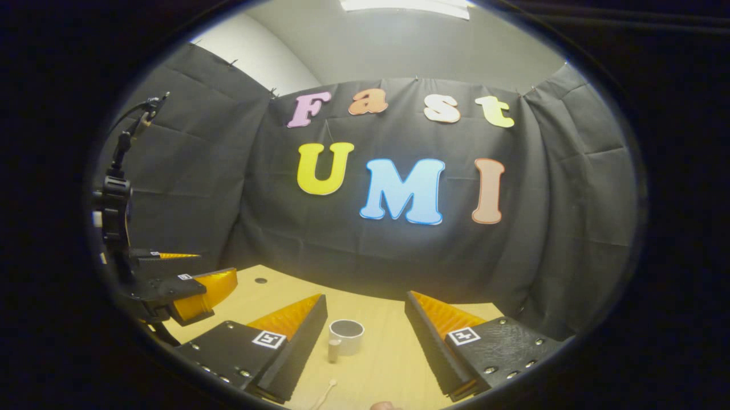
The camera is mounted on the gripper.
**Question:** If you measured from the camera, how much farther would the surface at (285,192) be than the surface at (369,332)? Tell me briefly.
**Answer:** 54.8 centimeters more distance.

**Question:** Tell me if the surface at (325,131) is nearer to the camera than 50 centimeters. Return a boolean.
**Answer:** False

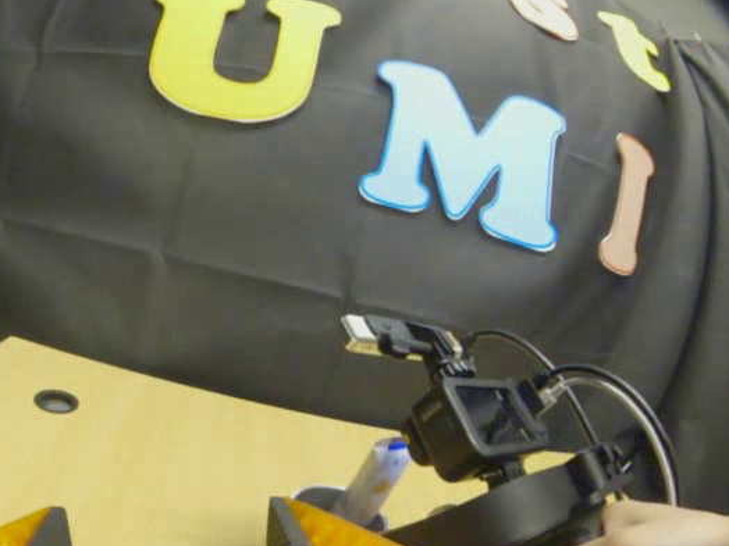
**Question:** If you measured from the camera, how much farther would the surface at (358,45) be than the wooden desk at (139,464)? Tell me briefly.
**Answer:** 40.9 centimeters more distance.

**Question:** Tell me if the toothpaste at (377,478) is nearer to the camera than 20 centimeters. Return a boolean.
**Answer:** False

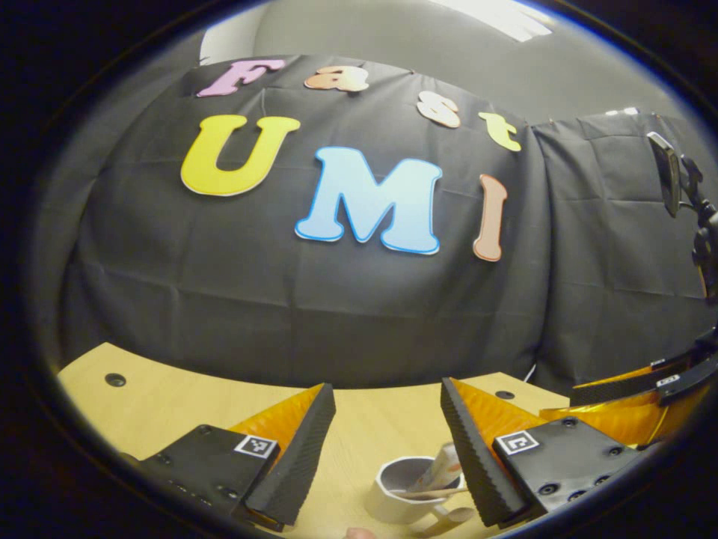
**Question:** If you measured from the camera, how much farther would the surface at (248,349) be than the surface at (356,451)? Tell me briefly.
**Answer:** 29.5 centimeters more distance.

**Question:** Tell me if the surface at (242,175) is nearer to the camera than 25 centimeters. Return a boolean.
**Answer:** False

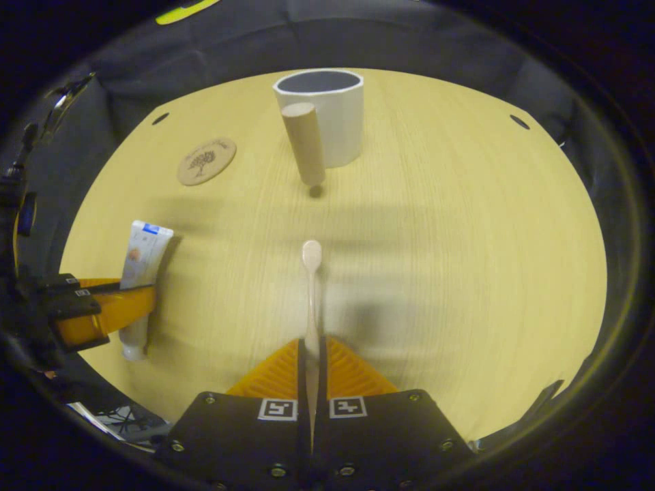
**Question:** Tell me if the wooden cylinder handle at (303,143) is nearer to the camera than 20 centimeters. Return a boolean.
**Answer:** True

